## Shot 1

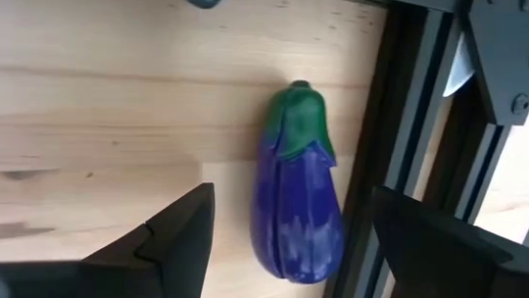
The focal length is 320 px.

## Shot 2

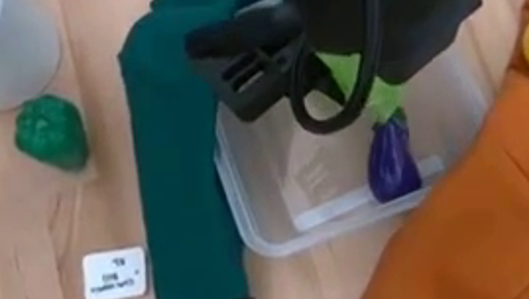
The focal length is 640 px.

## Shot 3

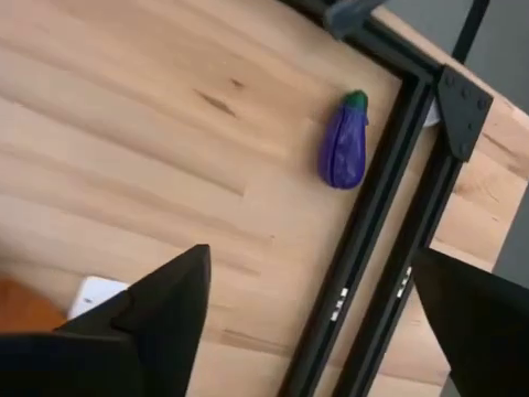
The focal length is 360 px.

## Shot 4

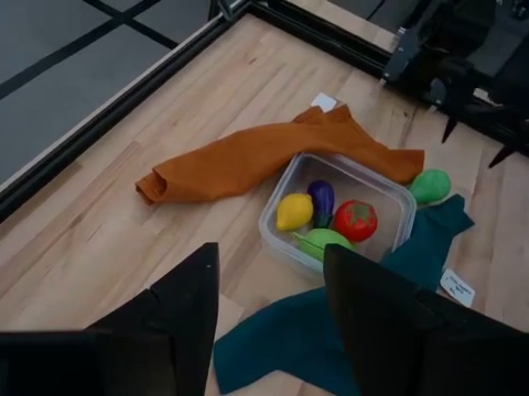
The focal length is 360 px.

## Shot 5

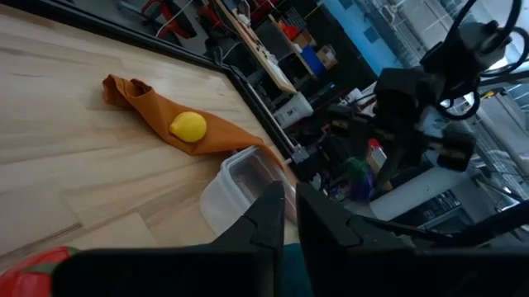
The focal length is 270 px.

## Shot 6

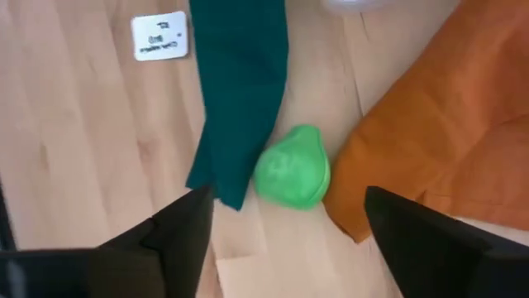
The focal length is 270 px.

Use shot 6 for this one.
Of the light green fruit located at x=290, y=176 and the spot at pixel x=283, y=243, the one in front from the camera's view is the light green fruit located at x=290, y=176.
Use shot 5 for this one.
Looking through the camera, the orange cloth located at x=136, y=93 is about 12 inches away.
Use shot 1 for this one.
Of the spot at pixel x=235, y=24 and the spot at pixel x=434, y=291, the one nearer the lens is the spot at pixel x=434, y=291.
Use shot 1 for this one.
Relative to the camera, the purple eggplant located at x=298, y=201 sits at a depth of 4 inches.
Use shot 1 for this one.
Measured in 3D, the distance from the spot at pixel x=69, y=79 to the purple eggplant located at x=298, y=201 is 3 inches.
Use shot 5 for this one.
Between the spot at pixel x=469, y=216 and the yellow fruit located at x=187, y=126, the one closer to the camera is the yellow fruit located at x=187, y=126.
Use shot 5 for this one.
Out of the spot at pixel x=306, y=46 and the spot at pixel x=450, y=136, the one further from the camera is the spot at pixel x=306, y=46.
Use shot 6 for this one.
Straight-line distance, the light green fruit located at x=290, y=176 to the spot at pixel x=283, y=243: 3 inches.
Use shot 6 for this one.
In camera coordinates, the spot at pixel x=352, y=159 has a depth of 7 inches.
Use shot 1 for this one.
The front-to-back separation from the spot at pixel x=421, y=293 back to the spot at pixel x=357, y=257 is 3 inches.
